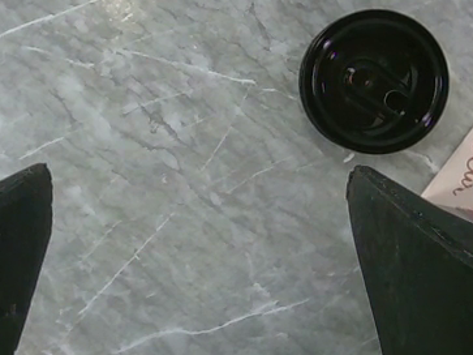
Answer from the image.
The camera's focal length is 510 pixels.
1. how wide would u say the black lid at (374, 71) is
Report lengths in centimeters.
I'd put it at 9.1 cm.
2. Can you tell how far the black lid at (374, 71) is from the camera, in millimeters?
It's roughly 334 mm from the lens.
